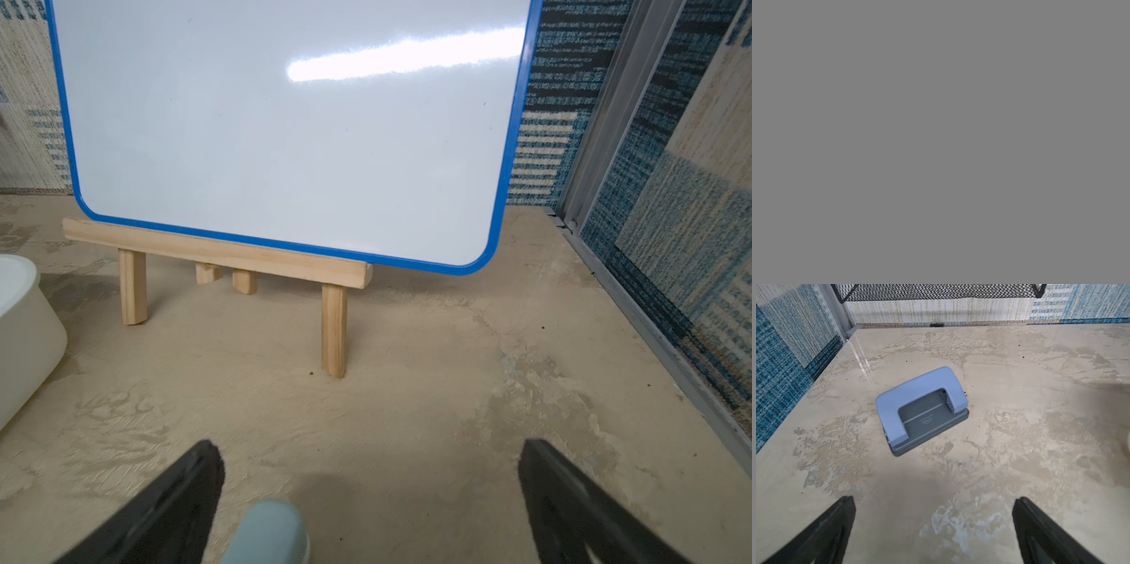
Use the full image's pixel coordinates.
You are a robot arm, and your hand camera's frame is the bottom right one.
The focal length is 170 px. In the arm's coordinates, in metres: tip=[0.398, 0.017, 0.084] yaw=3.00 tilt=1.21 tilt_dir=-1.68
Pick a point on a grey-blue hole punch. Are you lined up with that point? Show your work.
Grey-blue hole punch: pixel (920, 409)
Going straight down, the gripper lands at: (940, 527)
Offset right in the image ≈ -0.021 m
Offset up in the image ≈ 0.114 m
Image right, in the arm's axes = (cos(yaw), sin(yaw)) = (cos(3.00), sin(3.00)) = (-0.990, 0.141)
Image up, in the arm's axes = (-sin(yaw), cos(yaw)) = (-0.141, -0.990)
Move = offset right * image right + offset up * image up = -0.021 * (-0.990, 0.141) + 0.114 * (-0.141, -0.990) = (0.005, -0.116) m
Target = tip + move = (0.398, 0.017) + (0.005, -0.116) = (0.403, -0.099) m
Distance to move = sqrt(0.005^2 + (-0.116)^2) = 0.116 m
Lined up (within 0.02 m)? 0.116 >= 0.02, so no
